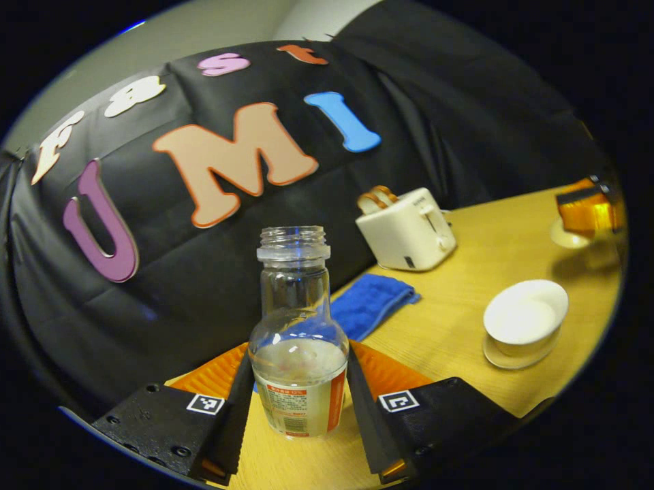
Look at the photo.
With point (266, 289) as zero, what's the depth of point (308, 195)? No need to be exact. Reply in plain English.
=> How much farther point (308, 195) is than point (266, 289) from the camera: 0.33 metres.
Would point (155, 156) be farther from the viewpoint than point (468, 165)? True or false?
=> false
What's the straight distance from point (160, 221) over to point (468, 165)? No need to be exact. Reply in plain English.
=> The segment joining point (160, 221) and point (468, 165) has a length of 0.86 metres.
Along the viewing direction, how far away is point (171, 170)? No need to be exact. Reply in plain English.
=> Seen from the camera, point (171, 170) lies at a depth of 0.32 metres.
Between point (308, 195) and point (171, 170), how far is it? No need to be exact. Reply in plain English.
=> A string stretched from point (171, 170) to point (308, 195) would measure 0.29 metres.
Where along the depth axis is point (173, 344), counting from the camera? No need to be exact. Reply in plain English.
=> Point (173, 344) lies at roughly 0.32 metres from the camera.
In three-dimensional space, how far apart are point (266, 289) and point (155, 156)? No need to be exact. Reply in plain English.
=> A string stretched from point (266, 289) to point (155, 156) would measure 0.44 metres.
